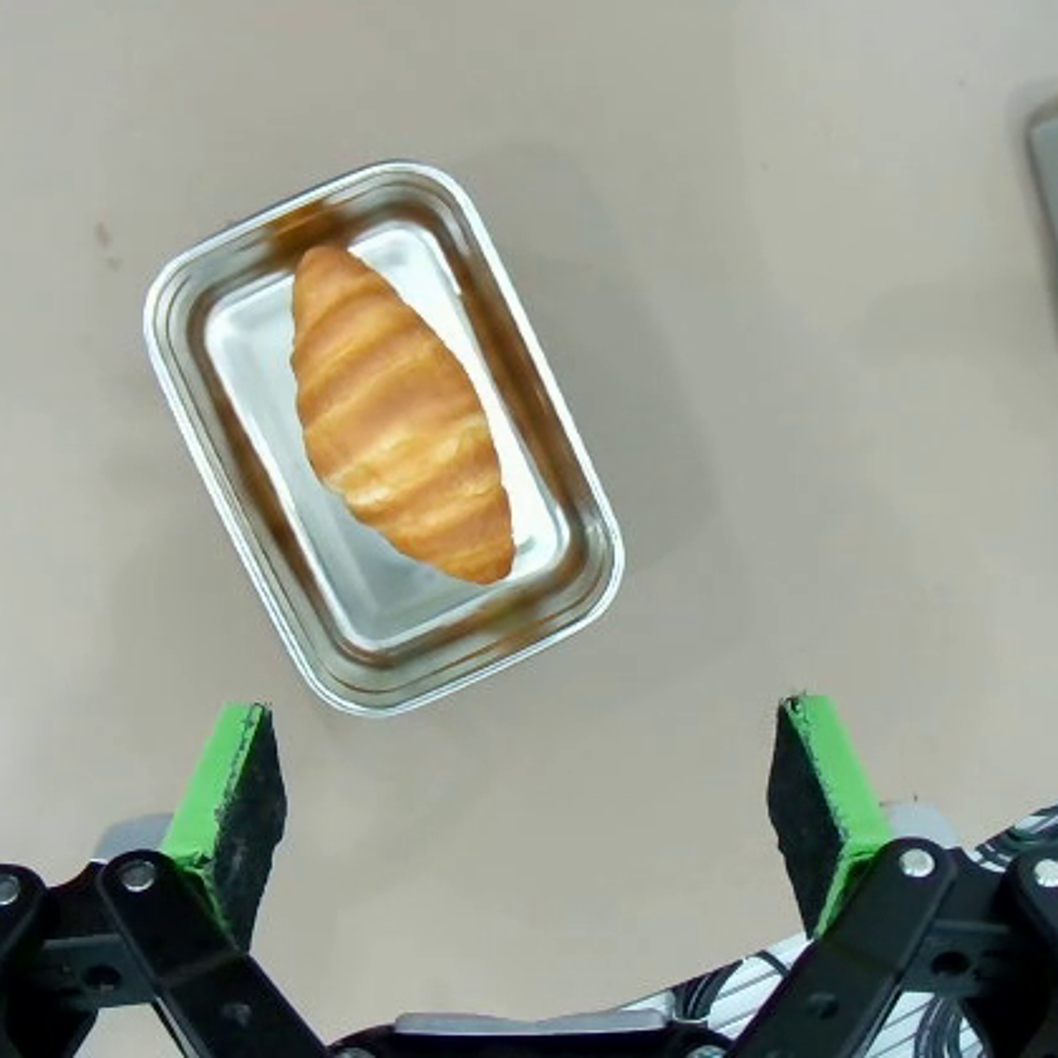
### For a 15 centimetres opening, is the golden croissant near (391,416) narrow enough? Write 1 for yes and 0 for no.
1

